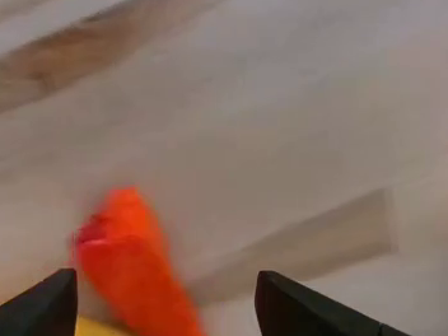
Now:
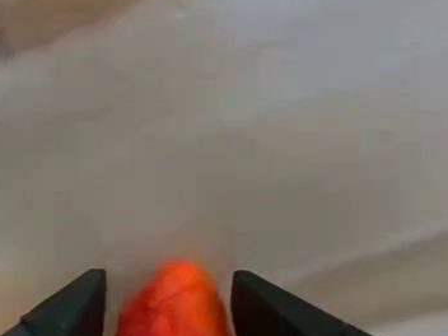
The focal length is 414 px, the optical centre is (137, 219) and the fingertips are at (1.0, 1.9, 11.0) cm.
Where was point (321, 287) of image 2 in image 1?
[265, 247]
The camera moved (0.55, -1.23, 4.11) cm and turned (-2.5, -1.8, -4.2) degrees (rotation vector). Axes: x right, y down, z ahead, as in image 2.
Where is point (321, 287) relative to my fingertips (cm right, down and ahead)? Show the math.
In image 1: (265, 247)
Lens distortion: small
Without the rotation = (265, 247) rotated by (2.5, 1.8, 4.2) degrees = (277, 239)
Parallax in y = 239 - 287 = -48 px
Pixels from centre = 239 - 219 = 20 px
Depth = (focal length · move down - pixels from centre · move ahead) / parallax = (414 · (-1.23) - 20 · 4.11) / (-48) = (-509.22 - 82.2) / (-48) = -591.42 / (-48) = 12.3 cm
Right of the camera = (x - centre x) · depth / focal length = (321 - 137) · 12.3 / 414 = 5.5 cm
Down from the camera = (y - centre y) · depth / focal length = (287 - 219) · 12.3 / 414 = 2.0 cm
From the fingertips = (right, down, depth) - fingertips = (5.5, 2.0, 12.3) - (1.0, 1.9, 11.0) = (4.5, 0.1, 1.3) cm
Would the fingertips close on that exact spot? maybe
